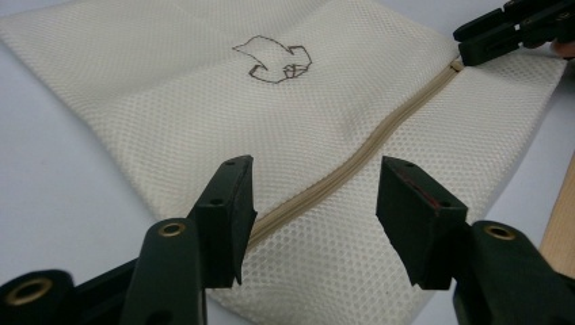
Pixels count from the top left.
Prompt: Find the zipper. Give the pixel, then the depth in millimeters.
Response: column 339, row 175, 186 mm

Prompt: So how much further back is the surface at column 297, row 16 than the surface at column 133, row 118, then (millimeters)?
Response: Around 107 mm

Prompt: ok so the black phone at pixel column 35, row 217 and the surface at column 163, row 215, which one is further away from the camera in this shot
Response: Not in this picture

